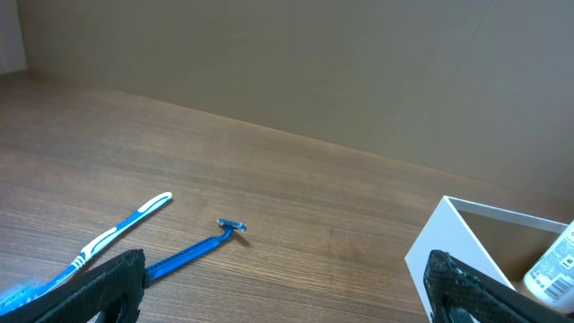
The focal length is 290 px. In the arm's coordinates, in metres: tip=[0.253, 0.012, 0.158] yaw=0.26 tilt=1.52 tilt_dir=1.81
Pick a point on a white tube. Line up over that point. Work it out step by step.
White tube: pixel (549, 278)
Where the gripper would land: below the image
Offset right in the image ≈ 0.328 m
Offset up in the image ≈ 0.149 m
Image right, in the arm's axes = (cos(yaw), sin(yaw)) = (cos(0.26), sin(0.26)) = (0.966, 0.257)
Image up, in the arm's axes = (-sin(yaw), cos(yaw)) = (-0.257, 0.966)
Move = offset right × image right + offset up × image up = 0.328 × (0.966, 0.257) + 0.149 × (-0.257, 0.966) = (0.279, 0.228) m
Target = tip + move = (0.253, 0.012) + (0.279, 0.228) = (0.532, 0.240) m
Length of the move = √(0.279² + 0.228²) = 0.360 m
Lined up to begin with (within 0.02 m)? 0.360 ≥ 0.02, so no
